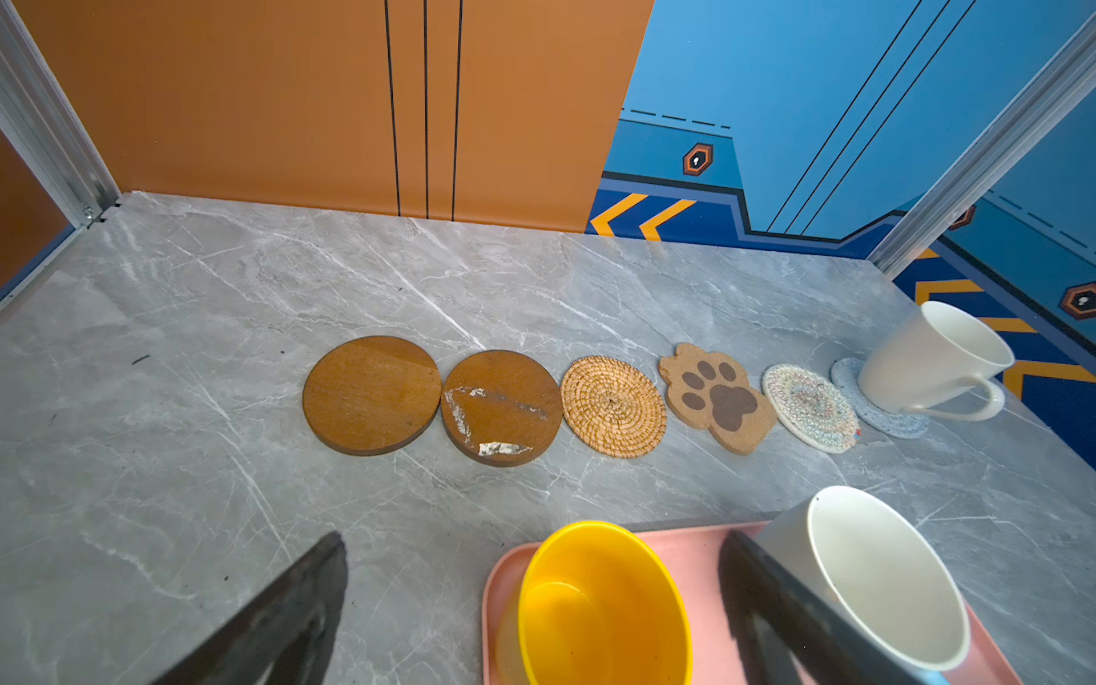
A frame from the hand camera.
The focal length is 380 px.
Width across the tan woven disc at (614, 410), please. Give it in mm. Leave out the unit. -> 106
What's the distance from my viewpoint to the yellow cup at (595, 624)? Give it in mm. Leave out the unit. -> 247
